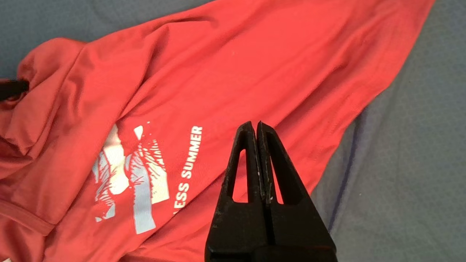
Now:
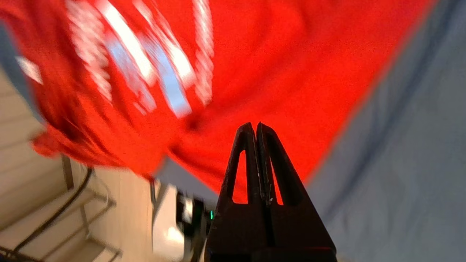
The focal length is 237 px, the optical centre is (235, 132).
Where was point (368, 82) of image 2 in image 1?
[310, 186]
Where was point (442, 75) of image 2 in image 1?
[360, 180]
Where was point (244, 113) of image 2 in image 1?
[205, 216]
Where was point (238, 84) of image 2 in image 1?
[199, 187]
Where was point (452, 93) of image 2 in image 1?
[369, 194]
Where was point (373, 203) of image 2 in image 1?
out of view
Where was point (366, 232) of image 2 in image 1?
out of view
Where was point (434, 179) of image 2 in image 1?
out of view
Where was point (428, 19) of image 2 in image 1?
[343, 142]
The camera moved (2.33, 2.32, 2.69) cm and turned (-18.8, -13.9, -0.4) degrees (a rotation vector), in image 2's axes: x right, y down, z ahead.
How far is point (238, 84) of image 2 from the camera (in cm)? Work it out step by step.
Same point in image 1: (199, 187)
Lens distortion: small
Without the rotation = (199, 187) rotated by (18.8, 13.9, 0.4) degrees = (257, 108)
Disparity in y = 108 - 84 = 24 px
Pixels from centre = 108 - 132 = -24 px
Depth = (focal length * move down - pixels from centre * move ahead) / disparity = (237 * 2.32 - (-24) * 2.69) / 24 = (549.84 - (-64.56)) / 24 = 614.4 / 24 = 25.6 cm
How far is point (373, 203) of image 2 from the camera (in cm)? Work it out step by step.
Same point in image 1: out of view, so can't triangulate
Estimated depth: about 26.5 cm
